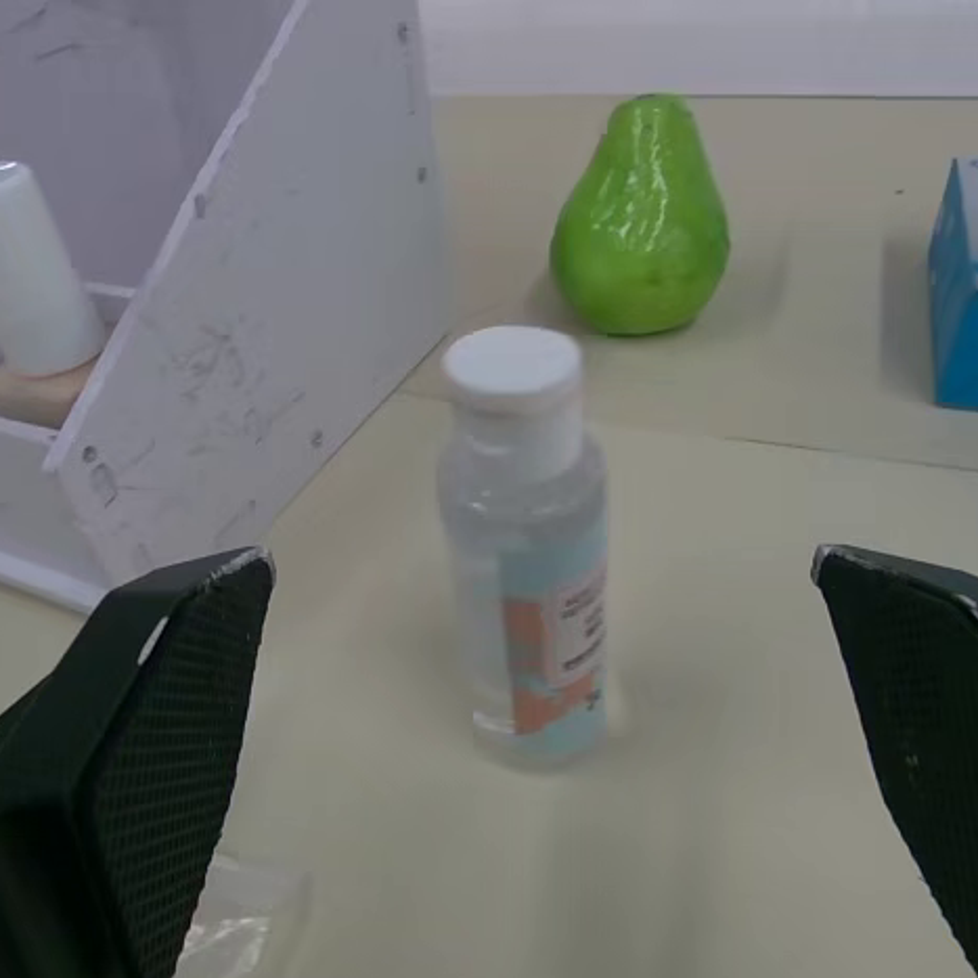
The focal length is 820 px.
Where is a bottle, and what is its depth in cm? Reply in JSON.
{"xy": [522, 465], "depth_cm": 14.3}
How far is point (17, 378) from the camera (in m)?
0.212
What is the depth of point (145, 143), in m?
0.312
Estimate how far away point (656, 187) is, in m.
0.297
